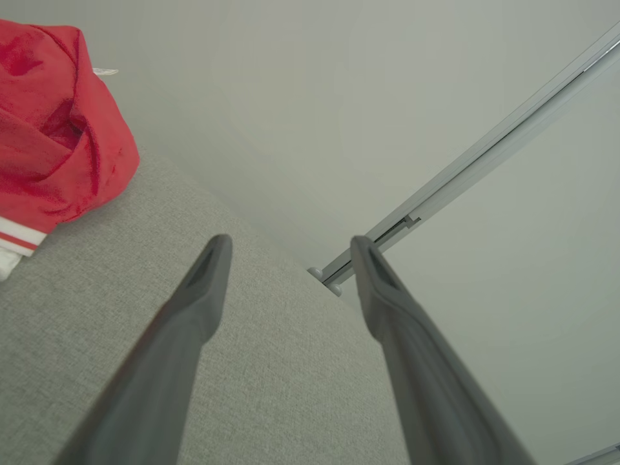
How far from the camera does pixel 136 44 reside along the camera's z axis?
0.602m

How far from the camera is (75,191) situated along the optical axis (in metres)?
0.213

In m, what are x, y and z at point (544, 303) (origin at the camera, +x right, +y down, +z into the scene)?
(0.587, 0.179, 0.796)

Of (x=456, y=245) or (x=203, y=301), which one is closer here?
(x=203, y=301)

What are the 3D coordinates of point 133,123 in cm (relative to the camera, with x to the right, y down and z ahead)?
(-38.7, -23.8, 66.9)

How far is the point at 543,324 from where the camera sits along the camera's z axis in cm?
82.2

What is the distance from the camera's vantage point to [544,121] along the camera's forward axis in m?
0.609

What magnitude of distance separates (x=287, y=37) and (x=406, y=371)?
655 mm

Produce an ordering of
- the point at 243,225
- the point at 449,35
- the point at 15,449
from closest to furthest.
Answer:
the point at 15,449 → the point at 243,225 → the point at 449,35

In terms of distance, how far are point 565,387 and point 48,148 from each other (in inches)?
49.65

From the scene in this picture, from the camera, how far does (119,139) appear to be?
9.85 inches

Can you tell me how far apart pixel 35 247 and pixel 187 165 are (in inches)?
21.41

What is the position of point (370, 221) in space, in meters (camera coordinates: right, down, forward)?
(0.139, -0.024, 0.737)

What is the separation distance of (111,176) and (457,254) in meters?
0.728

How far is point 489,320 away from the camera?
0.829m

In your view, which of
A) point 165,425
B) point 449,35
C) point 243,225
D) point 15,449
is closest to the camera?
point 165,425

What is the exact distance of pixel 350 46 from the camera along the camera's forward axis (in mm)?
584

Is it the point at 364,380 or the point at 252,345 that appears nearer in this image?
the point at 252,345

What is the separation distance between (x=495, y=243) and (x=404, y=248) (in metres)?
0.205

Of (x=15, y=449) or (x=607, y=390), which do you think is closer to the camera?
(x=15, y=449)

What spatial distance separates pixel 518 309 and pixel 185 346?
37.00 inches

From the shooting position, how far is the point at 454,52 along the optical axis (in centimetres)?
57.8

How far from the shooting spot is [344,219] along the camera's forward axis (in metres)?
0.739
